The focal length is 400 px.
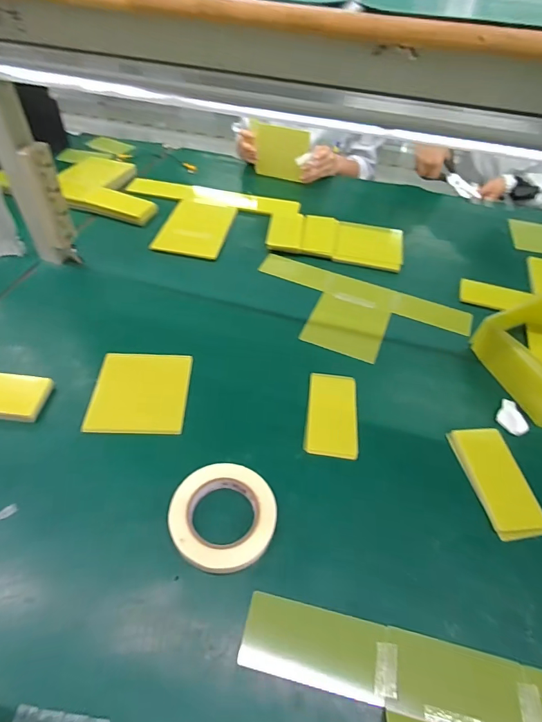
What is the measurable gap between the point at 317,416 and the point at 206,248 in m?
0.454

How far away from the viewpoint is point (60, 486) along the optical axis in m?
0.499

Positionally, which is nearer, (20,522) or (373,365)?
(20,522)

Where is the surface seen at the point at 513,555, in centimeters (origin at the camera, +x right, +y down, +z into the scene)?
(28.6, 22.9, 47.6)

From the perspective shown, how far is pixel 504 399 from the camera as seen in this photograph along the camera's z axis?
24.78 inches

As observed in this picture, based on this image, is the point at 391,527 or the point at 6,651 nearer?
the point at 6,651

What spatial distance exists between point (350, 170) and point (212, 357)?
0.817 meters

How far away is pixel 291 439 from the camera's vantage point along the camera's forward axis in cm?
57.0

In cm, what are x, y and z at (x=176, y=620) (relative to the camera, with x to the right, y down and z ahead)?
(-9.6, 26.5, 41.3)

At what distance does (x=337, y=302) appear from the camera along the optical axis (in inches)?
29.49

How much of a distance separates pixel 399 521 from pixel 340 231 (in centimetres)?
62.6

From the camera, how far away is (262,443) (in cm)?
57.0

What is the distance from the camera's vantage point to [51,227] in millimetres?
705

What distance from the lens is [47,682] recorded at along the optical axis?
372 millimetres

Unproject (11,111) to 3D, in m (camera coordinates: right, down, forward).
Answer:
(-0.384, -0.370, 0.599)

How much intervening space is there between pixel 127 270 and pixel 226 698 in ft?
2.214

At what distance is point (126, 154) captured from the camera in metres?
1.112

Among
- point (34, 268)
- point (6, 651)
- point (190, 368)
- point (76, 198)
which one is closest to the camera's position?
point (6, 651)

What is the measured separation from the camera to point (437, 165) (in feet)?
3.470

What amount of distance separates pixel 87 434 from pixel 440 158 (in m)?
1.052

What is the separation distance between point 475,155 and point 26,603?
1374 millimetres

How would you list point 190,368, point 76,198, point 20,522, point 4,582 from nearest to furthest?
point 4,582
point 20,522
point 190,368
point 76,198

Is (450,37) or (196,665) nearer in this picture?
(450,37)
